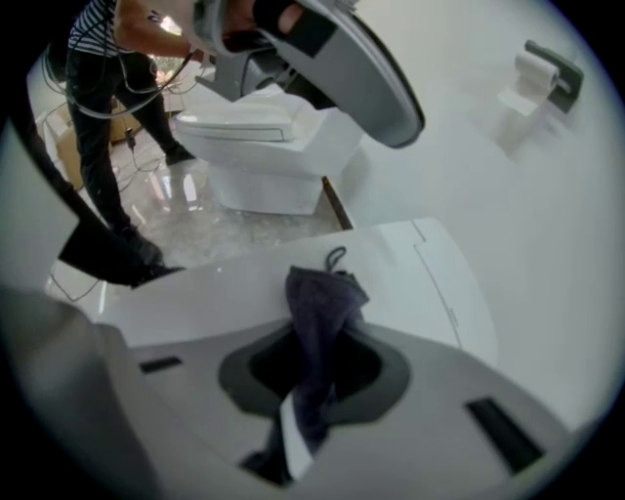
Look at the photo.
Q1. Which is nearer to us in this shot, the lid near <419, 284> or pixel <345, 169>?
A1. That's the lid near <419, 284>.

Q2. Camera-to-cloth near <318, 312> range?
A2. It's roughly 9.0cm from the lens.

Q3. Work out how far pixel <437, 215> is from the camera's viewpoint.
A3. That's 41.6cm.

